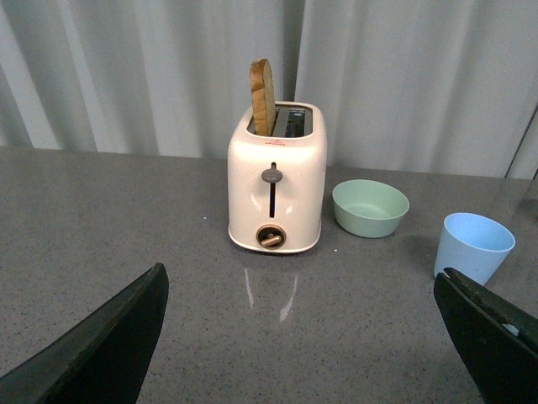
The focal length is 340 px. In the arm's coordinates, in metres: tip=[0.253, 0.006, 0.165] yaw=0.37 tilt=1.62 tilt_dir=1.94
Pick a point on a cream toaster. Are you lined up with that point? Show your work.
Cream toaster: pixel (275, 182)
Going straight down, the gripper lands: below the image
Gap right in the image ≈ 0.002 m
Gap up in the image ≈ 0.271 m
Image right, in the arm's axes = (cos(yaw), sin(yaw)) = (cos(0.37), sin(0.37)) = (0.932, 0.362)
Image up, in the arm's axes = (-sin(yaw), cos(yaw)) = (-0.362, 0.932)
Move = gap right × image right + gap up × image up = 0.002 × (0.932, 0.362) + 0.271 × (-0.362, 0.932) = (-0.096, 0.253) m
New position = tip + move = (0.253, 0.006) + (-0.096, 0.253) = (0.157, 0.259) m
Distance to move = √((-0.096)² + 0.253²) = 0.271 m
Lined up (within 0.02 m)? 0.271 ≥ 0.02, so no
